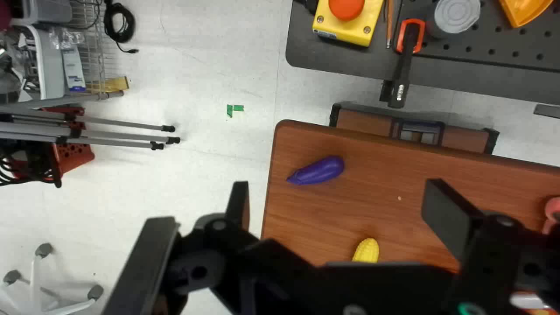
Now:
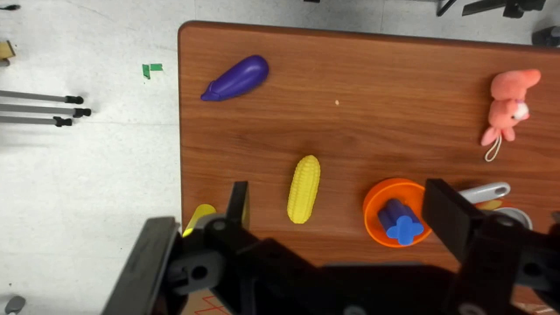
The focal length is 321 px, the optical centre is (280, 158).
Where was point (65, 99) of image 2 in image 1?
[161, 127]
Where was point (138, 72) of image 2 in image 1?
[223, 110]
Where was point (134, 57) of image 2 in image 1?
[221, 97]
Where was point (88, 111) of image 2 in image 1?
[178, 139]
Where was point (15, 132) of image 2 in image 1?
[118, 149]
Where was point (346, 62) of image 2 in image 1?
[411, 167]
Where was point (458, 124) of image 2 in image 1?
hidden
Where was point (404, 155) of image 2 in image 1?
hidden
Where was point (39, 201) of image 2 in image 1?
[127, 208]
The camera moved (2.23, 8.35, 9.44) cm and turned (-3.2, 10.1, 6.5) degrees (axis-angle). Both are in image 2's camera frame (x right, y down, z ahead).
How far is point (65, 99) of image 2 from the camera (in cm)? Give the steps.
Match in image 1: (161, 127)
Lens distortion: small
Without the rotation = (161, 127) rotated by (3.2, -10.1, -6.5) degrees = (86, 124)
Parallax in y = 124 − 99 = 25 px
Pixels from centre = 124 − 158 = -34 px
Depth = (focal length × move down − pixels from centre × move ahead) / parallax = (321 × 8.35 − (-34) × 9.44) / 25 = (2680.35 − (-320.96)) / 25 = 3001.31 / 25 = 120.1 cm
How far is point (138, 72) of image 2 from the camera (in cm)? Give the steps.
Match in image 1: (223, 110)
Lens distortion: small
Without the rotation = (223, 110) rotated by (3.2, -10.1, -6.5) degrees = (155, 99)
Parallax in y = 99 − 72 = 27 px
Pixels from centre = 99 − 158 = -59 px
Depth = (focal length × move down − pixels from centre × move ahead) / parallax = (321 × 8.35 − (-59) × 9.44) / 27 = (2680.35 − (-556.96)) / 27 = 3237.31 / 27 = 119.9 cm
